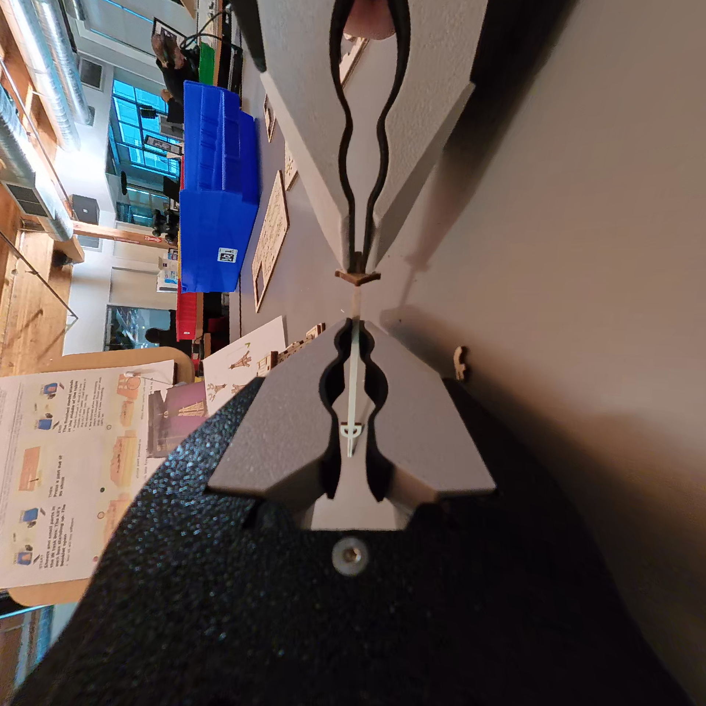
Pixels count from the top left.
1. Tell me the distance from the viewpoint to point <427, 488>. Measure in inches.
Roughly 2.5 inches
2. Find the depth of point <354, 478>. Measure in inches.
Roughly 6.9 inches
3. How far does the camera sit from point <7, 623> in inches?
Roughly 162.7 inches
